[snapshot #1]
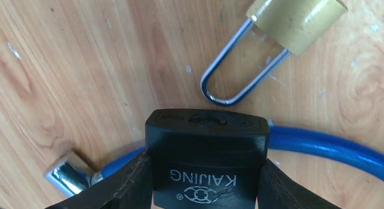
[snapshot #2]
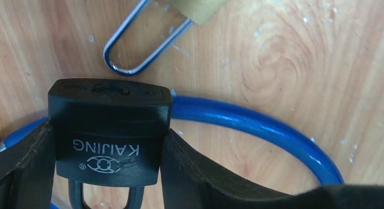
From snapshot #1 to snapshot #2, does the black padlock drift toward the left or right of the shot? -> Left.
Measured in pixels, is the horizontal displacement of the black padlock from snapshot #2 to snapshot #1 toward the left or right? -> Right.
